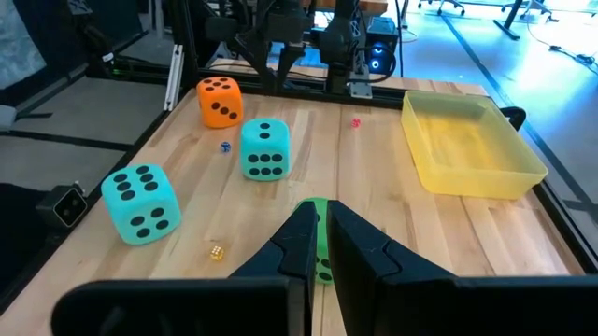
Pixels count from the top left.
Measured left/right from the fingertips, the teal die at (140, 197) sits 21 cm left.
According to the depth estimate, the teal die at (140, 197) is 38 cm from the camera.
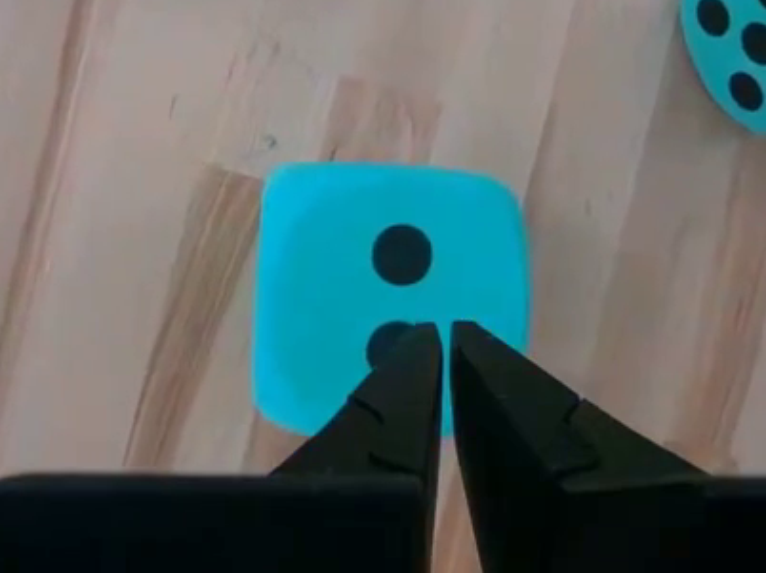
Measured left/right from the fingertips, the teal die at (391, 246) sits 1 cm left.
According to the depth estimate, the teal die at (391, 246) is 17 cm from the camera.
